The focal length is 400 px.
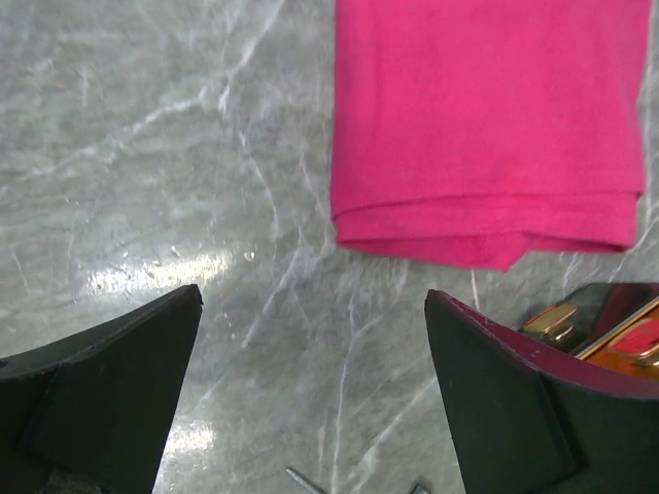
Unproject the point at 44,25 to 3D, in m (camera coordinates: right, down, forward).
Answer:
(-0.198, -0.157, 0.279)

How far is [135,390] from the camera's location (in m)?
0.101

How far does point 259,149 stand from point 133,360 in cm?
23.1

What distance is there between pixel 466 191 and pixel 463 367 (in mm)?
222

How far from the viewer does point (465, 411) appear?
106mm

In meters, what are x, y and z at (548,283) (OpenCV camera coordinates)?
(0.194, 0.030, 0.353)

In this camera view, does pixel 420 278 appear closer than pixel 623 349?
No

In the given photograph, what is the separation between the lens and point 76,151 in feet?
0.910

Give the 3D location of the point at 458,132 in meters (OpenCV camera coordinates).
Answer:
(0.099, -0.089, 0.304)

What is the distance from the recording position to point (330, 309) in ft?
1.013

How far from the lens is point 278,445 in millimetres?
293

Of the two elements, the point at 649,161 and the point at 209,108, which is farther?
the point at 649,161

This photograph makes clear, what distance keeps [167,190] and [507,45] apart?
289mm

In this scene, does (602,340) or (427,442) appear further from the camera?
(427,442)

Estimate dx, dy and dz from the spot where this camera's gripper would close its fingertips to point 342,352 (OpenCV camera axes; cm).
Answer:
(1.7, 6.1, 15.9)

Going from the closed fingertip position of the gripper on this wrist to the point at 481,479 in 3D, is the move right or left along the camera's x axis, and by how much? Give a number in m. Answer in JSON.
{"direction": "right", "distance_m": 0.042}

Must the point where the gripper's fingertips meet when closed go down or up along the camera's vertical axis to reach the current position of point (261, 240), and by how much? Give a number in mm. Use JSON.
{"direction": "up", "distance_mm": 25}

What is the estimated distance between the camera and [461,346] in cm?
11.0

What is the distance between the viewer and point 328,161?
317mm

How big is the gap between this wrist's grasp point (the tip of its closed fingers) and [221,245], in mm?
163

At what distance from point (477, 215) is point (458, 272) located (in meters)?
0.052

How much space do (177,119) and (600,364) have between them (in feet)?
1.082

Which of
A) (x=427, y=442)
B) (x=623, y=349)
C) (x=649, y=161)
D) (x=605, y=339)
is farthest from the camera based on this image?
(x=649, y=161)

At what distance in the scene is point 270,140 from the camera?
1.009ft

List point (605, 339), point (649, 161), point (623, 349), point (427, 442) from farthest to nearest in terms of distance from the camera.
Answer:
point (649, 161), point (427, 442), point (605, 339), point (623, 349)

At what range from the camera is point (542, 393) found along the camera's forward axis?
0.226 feet

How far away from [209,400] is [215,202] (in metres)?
0.143
